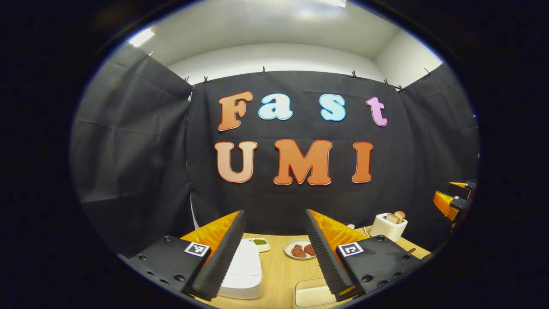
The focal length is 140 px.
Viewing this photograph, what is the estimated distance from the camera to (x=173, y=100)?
0.716m

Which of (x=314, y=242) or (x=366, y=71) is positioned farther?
(x=366, y=71)

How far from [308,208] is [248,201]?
0.376 metres

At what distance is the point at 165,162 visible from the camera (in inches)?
27.88

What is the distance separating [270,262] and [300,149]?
70.7 cm

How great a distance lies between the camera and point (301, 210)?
0.754 metres

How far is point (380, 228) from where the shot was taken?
0.508 meters

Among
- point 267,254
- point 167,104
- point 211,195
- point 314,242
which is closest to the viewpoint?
point 314,242

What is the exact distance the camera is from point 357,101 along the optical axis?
0.721 m

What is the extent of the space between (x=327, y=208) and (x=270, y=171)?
0.423 meters

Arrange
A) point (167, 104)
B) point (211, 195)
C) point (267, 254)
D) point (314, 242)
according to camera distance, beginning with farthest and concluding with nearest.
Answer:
1. point (211, 195)
2. point (167, 104)
3. point (267, 254)
4. point (314, 242)

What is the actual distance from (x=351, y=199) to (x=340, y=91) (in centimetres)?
77.5

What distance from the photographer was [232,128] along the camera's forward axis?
0.868 meters

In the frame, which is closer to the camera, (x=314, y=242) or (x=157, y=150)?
(x=314, y=242)

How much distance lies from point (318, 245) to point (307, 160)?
0.698 metres

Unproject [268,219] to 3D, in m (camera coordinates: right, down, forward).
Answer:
(-0.044, 0.437, 0.792)

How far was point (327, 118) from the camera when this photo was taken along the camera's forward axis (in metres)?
0.741

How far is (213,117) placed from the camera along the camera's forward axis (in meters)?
0.888

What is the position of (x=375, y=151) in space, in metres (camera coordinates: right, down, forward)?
(0.613, -0.046, 0.687)

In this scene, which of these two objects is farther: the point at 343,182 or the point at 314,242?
the point at 343,182

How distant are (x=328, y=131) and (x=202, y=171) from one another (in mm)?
933

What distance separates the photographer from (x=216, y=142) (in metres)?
0.876

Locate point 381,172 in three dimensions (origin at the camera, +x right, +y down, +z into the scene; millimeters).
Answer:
(661, 100, 673)
